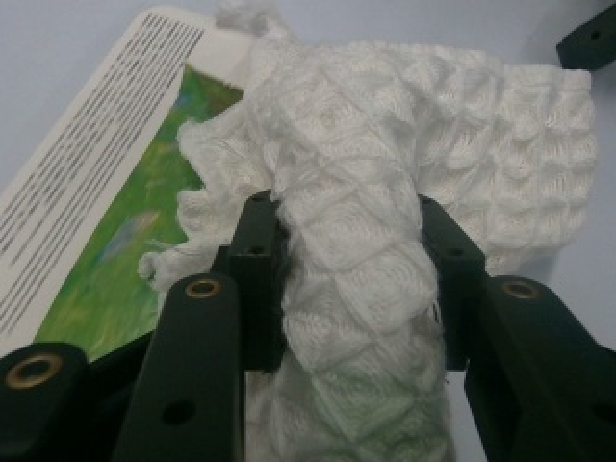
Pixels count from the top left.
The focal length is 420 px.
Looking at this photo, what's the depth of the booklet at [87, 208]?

The booklet at [87, 208] sits about 12 centimetres away.

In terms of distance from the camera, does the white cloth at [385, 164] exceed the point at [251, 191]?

nope

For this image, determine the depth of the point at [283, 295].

The depth is 8 centimetres.

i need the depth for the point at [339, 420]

Close to 7 centimetres.

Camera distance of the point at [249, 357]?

I'd say 8 centimetres.

